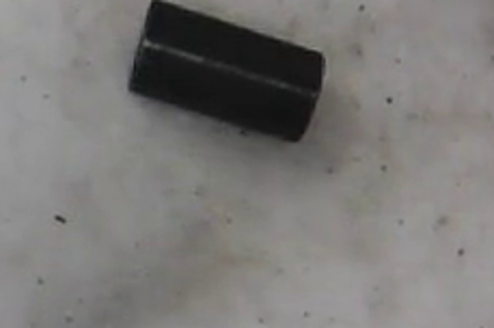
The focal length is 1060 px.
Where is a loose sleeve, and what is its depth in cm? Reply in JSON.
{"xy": [225, 67], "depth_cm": 19.2}
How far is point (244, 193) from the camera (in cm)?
20.6
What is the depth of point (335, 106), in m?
0.21
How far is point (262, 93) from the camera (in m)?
0.19
